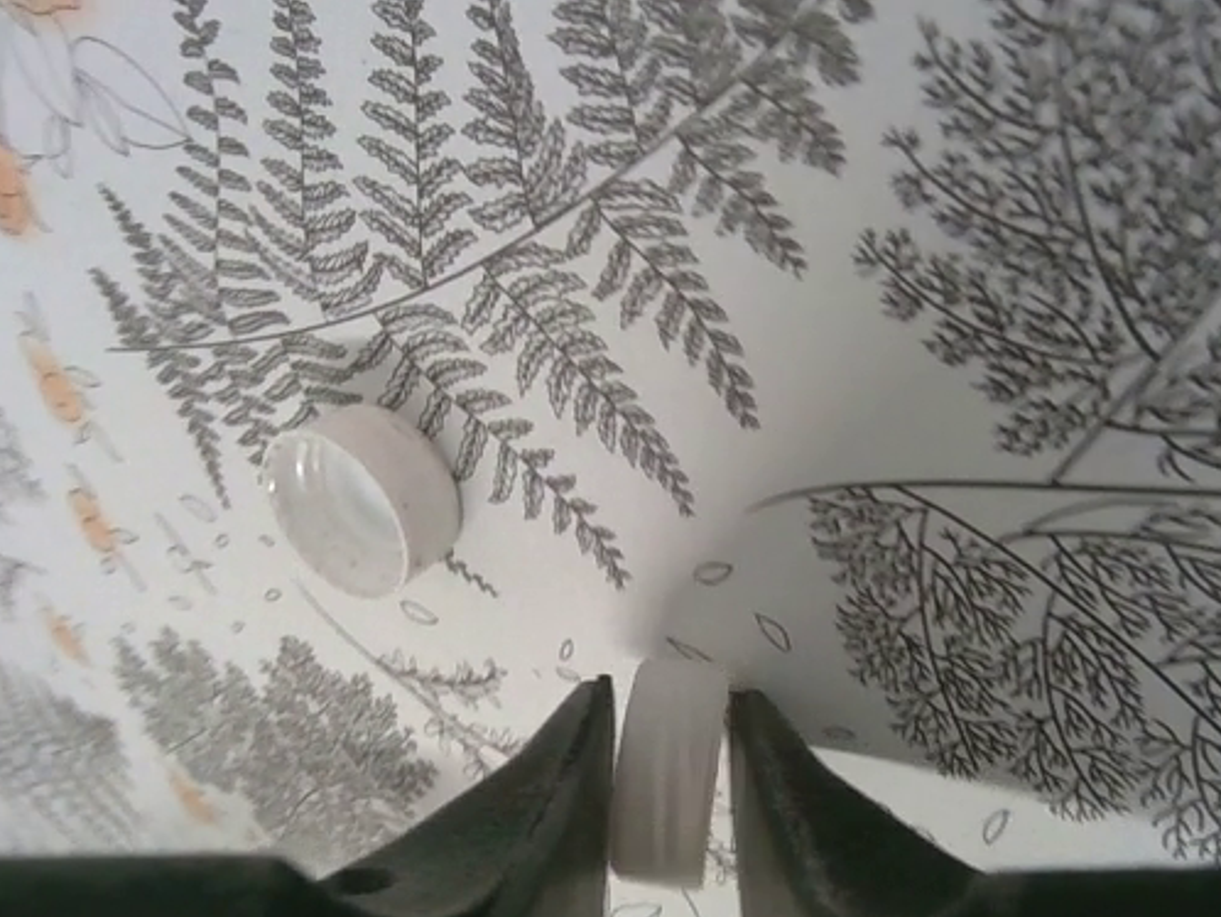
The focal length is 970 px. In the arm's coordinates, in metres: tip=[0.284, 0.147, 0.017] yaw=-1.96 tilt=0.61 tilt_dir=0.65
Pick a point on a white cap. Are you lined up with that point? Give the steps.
White cap: at (670, 771)
Where the gripper would land if it went straight down: (672, 706)
Error right in the picture ≈ 0.008 m
Error up in the picture ≈ 0.000 m
Picture right, in the arm's axes = (cos(yaw), sin(yaw)) = (cos(-1.96), sin(-1.96)) = (-0.379, -0.925)
Picture up, in the arm's axes = (-sin(yaw), cos(yaw)) = (0.925, -0.379)
Move = error right * picture right + error up * picture up = 0.008 * (-0.379, -0.925) + 0.000 * (0.925, -0.379) = (-0.003, -0.007) m
New position = tip + move = (0.284, 0.147) + (-0.003, -0.007) = (0.281, 0.140) m
Distance to move = sqrt((-0.003)^2 + (-0.007)^2) = 0.008 m
Lined up (within 0.02 m)? 0.008 < 0.02, so yes
